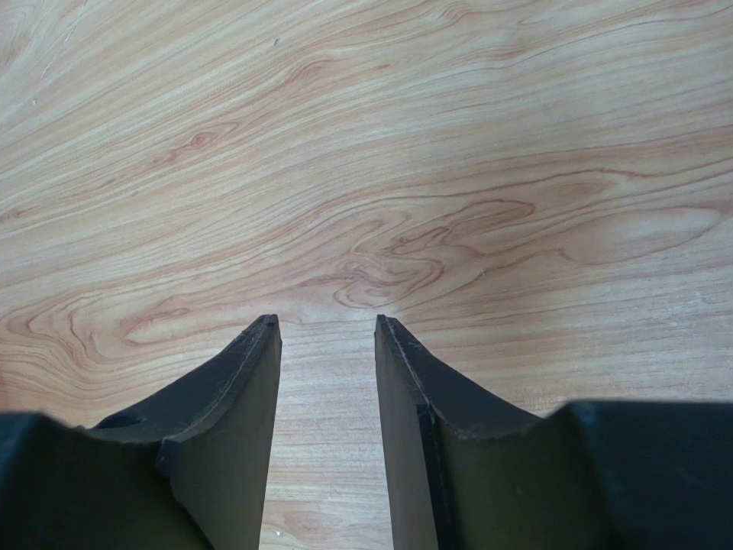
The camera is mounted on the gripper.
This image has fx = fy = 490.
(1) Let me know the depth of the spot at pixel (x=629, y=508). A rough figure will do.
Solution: about 3 cm
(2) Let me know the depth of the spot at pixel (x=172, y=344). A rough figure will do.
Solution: about 24 cm
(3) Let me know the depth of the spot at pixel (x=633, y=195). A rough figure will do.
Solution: about 16 cm
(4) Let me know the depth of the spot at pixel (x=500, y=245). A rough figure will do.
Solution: about 18 cm
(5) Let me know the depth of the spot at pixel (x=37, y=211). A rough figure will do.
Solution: about 27 cm
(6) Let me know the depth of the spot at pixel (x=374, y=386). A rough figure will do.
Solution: about 20 cm
